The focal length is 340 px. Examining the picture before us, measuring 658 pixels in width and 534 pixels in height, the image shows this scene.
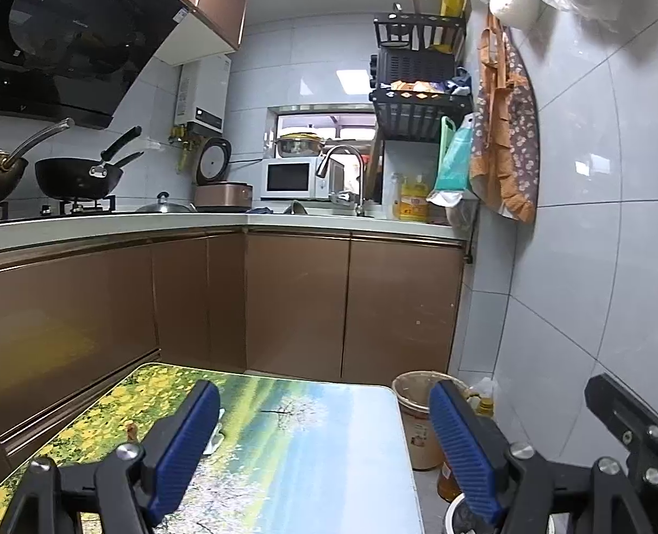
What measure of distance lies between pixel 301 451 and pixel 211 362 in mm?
832

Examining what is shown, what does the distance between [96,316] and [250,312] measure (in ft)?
2.78

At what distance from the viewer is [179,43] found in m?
1.20

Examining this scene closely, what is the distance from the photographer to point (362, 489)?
372mm

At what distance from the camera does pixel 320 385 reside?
66.8 centimetres

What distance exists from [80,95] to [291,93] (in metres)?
1.27

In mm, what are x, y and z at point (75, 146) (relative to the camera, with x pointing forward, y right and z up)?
(976, -993, 502)

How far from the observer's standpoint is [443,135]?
3.660ft

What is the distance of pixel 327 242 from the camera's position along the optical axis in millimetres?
1331

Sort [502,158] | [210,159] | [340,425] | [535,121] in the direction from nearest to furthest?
1. [340,425]
2. [535,121]
3. [502,158]
4. [210,159]

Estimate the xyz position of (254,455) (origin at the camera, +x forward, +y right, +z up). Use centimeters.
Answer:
(43.1, -11.2, -28.0)

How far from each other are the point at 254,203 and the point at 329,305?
0.91 m

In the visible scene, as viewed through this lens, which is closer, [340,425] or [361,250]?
[340,425]

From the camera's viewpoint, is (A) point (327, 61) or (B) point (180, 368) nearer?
(B) point (180, 368)

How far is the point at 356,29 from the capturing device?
170.4 centimetres

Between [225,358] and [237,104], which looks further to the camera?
[237,104]

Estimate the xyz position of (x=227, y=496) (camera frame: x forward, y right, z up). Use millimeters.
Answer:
(341, -131, -293)

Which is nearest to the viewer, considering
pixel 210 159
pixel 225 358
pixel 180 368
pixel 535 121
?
pixel 180 368

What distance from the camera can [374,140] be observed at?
1.70 m

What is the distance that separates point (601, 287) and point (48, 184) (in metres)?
1.39

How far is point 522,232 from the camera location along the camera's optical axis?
0.95m

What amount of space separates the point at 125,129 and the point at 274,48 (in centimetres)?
113.3

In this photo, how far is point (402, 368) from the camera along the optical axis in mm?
1341
